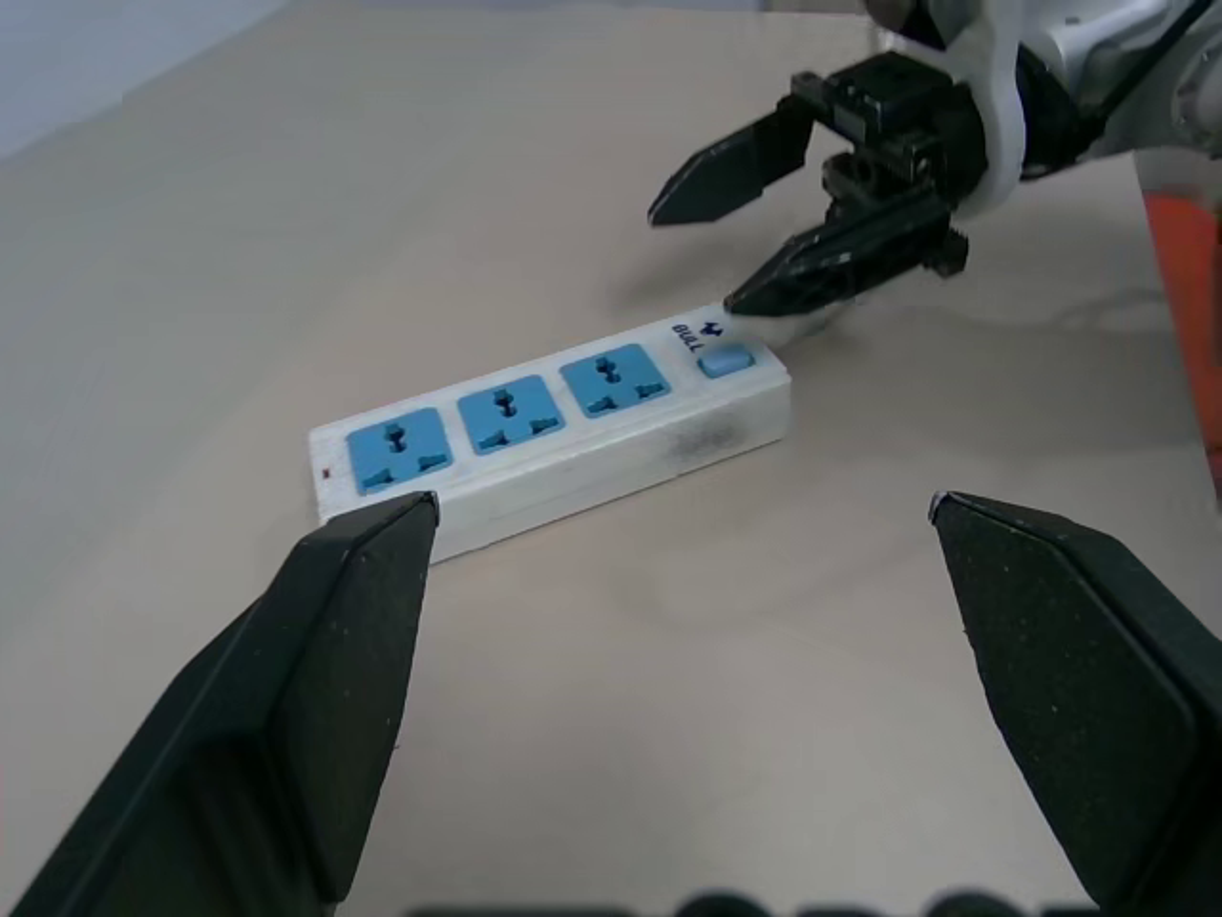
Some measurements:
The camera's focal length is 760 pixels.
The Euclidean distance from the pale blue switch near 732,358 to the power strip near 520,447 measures 9cm.
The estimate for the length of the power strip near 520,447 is 17cm.
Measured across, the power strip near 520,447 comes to 6cm.
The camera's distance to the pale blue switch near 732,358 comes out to 28cm.
